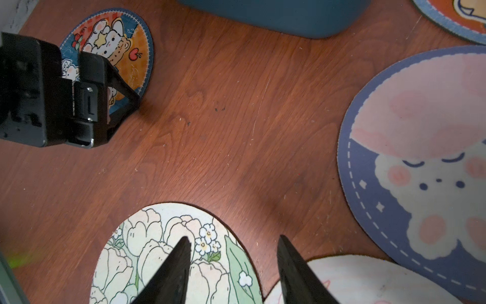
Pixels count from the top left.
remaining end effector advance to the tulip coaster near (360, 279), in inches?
About 0.5 in, forward only.
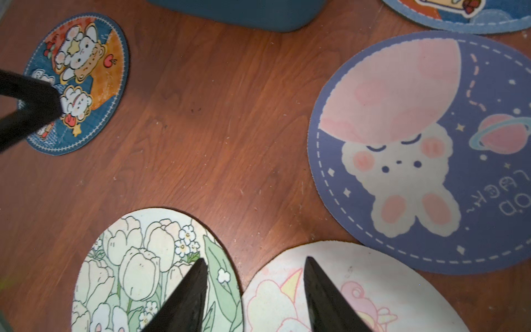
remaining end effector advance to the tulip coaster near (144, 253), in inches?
About 2.4 in, forward only.
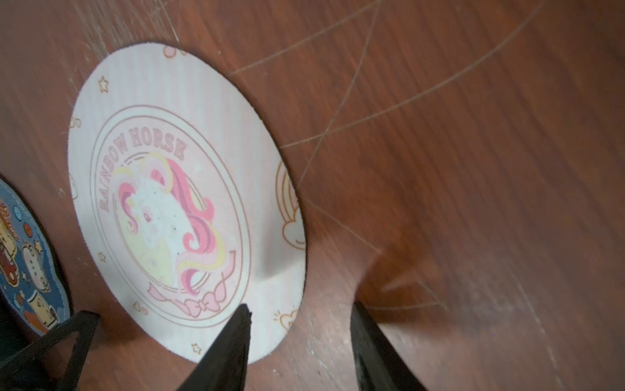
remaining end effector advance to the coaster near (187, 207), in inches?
About 1.5 in, forward only.
